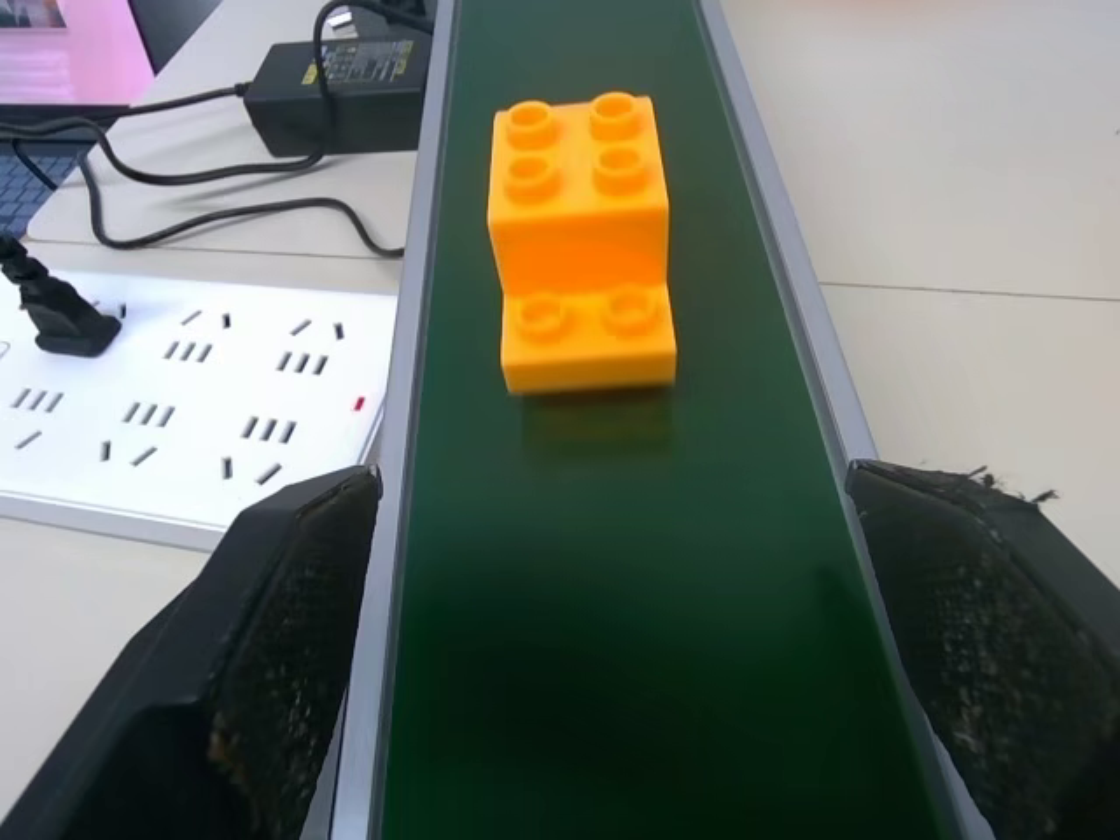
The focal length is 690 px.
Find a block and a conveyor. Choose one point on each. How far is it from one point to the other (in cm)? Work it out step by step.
Block: at (585, 240), depth ≈ 12.7 cm
Conveyor: at (665, 559), depth ≈ 11.5 cm
Offset in the image plane ≈ 5.8 cm
Depth offset = 12.7 - 11.5 = 1.2 cm
Straight-line distance = √(offset in the image plane² + depth offset²) = √(5.8² + 1.2²) = 5.9 cm
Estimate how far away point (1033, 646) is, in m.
0.062
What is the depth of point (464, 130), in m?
0.202
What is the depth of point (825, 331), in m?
0.143
